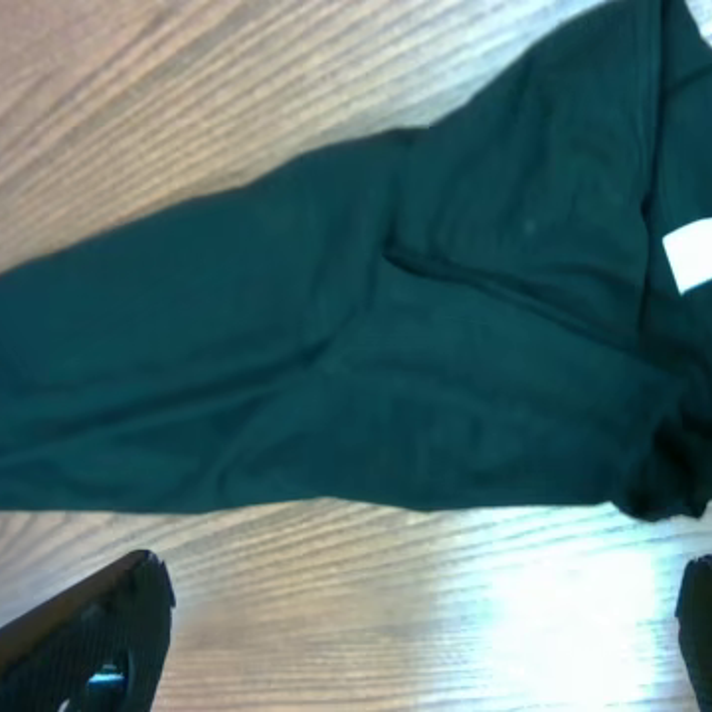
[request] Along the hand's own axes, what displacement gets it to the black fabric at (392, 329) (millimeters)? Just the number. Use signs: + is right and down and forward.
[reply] [-17, 56, 237]
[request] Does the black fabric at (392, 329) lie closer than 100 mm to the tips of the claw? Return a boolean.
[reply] False
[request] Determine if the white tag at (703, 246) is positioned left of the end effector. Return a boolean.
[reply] False
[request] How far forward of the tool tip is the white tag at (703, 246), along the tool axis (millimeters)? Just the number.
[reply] 221
